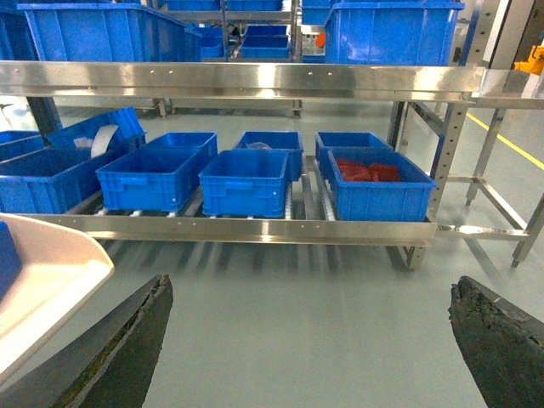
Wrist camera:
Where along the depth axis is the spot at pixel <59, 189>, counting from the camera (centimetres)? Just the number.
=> 128.6
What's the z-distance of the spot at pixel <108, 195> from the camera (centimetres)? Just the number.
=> 135.6
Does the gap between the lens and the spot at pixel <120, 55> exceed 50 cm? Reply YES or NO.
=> YES
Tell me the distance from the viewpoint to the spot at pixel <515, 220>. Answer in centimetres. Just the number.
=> 160.7
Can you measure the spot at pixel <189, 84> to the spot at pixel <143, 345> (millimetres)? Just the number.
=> 1038
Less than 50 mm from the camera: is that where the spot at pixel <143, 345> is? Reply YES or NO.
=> NO
